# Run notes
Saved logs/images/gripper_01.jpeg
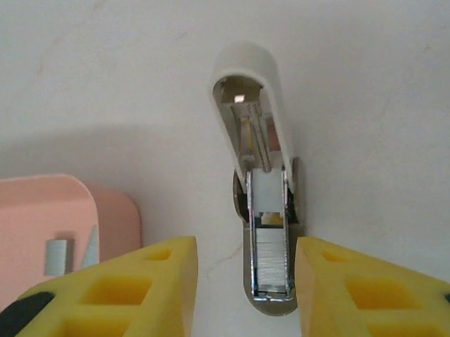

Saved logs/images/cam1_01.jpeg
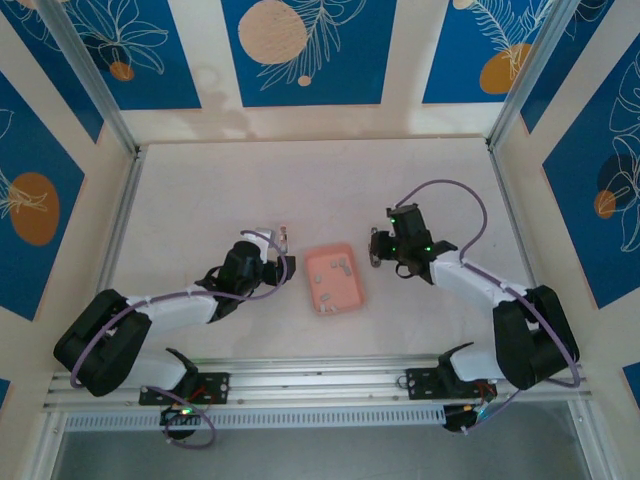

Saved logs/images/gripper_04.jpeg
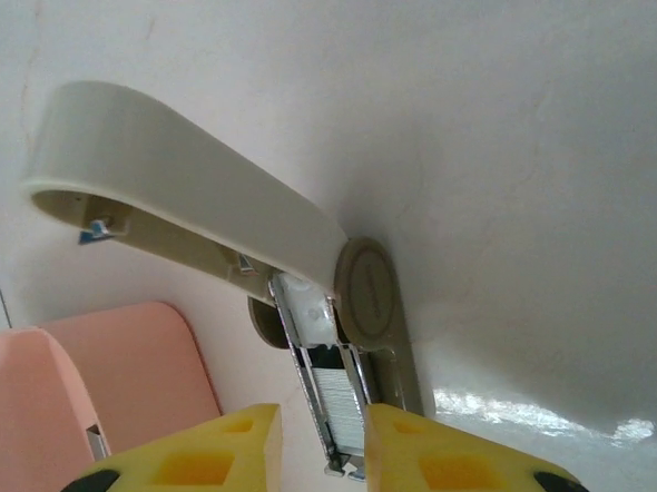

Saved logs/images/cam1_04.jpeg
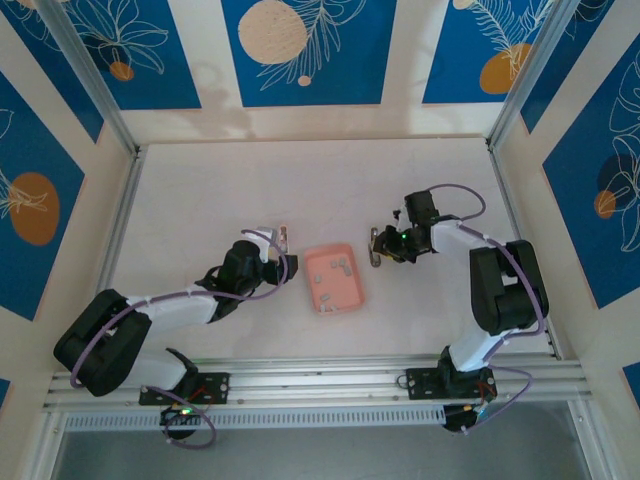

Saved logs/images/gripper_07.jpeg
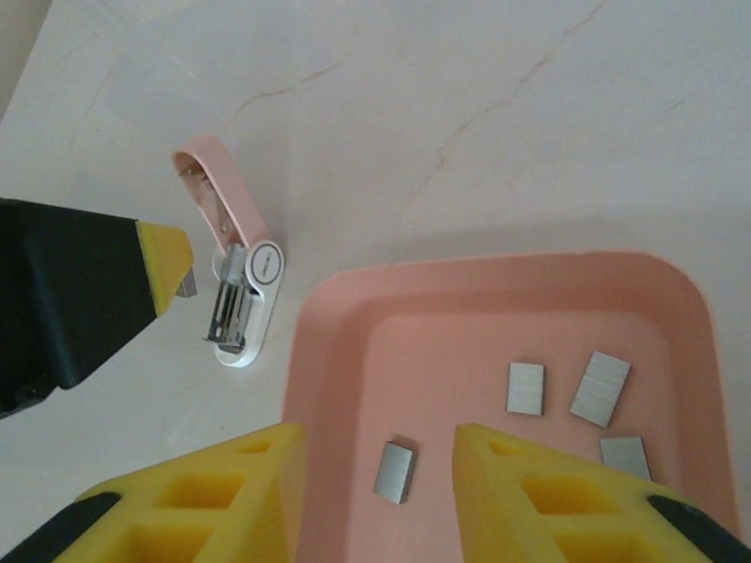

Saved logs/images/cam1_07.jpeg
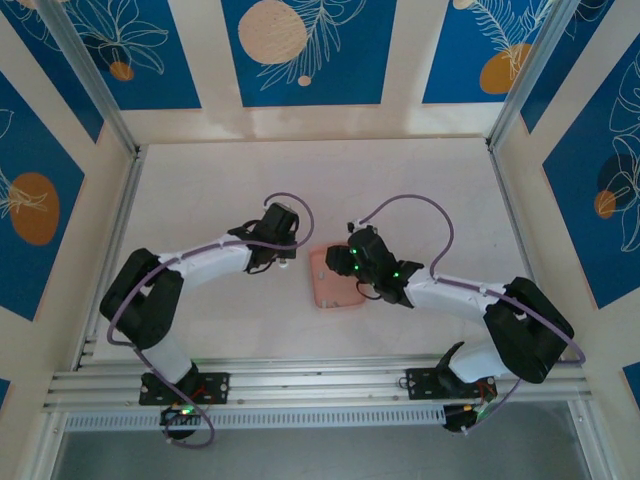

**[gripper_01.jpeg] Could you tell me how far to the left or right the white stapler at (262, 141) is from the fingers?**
0.6 cm right

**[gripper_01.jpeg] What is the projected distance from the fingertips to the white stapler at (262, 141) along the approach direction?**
5.3 cm

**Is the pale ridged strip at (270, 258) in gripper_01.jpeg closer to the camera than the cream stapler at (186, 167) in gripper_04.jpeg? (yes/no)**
no

